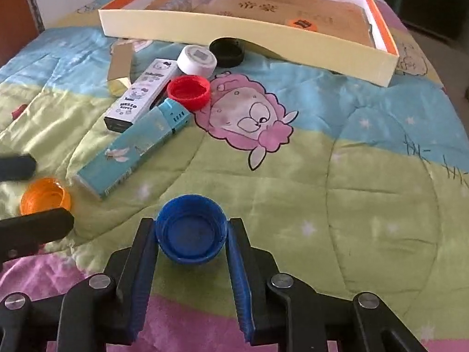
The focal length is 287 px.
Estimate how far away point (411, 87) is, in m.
0.209
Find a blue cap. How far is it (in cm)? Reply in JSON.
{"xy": [192, 229], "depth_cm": 12.0}
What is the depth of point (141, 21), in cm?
25.9
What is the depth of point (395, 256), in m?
0.116
